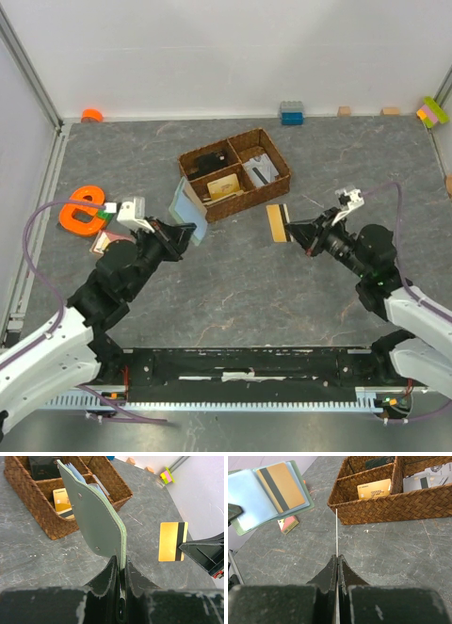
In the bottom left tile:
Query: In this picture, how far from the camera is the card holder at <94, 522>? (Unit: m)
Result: Close to 0.16 meters.
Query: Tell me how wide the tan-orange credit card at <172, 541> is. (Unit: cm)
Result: roughly 5 centimeters
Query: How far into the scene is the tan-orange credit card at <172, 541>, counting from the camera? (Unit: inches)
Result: Roughly 12 inches.
